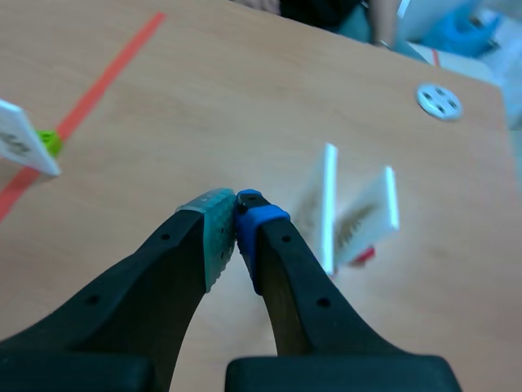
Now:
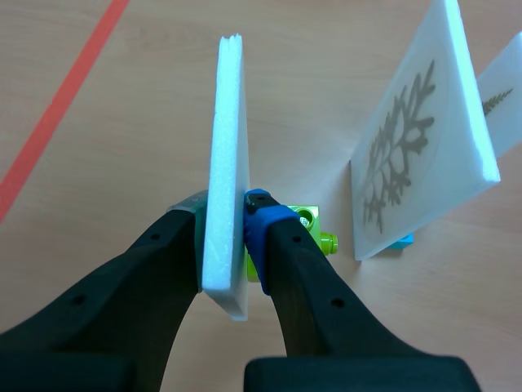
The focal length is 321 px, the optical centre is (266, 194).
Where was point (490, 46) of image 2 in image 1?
[397, 147]
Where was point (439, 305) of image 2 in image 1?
hidden
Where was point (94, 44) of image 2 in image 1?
[87, 101]
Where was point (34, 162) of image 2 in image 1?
[21, 196]
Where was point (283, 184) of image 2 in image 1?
hidden
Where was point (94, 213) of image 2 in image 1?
[68, 245]
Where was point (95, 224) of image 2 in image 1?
[68, 254]
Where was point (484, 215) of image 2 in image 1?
[374, 277]
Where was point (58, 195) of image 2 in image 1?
[39, 226]
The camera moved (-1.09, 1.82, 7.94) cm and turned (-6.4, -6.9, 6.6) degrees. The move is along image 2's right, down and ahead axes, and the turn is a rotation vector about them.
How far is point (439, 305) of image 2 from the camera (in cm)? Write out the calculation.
In image 1: hidden, so can't triangulate
Depth ≈ 22.6 cm
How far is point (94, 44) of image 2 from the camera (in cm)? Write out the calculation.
In image 1: (87, 101)
Lens distortion: small
With the camera's turn undone = (87, 101) rotated by (6.4, 6.9, -6.6) degrees = (118, 87)
Parallax in y = 87 − 44 = 43 px
Pixels from centre = 87 − 194 = -107 px
Depth = (focal length × move down − pixels from centre × move ahead) / parallax = (321 × 1.82 − (-107) × 7.94) / 43 = (584.22 − (-849.58)) / 43 = 1433.8 / 43 = 33.3 cm
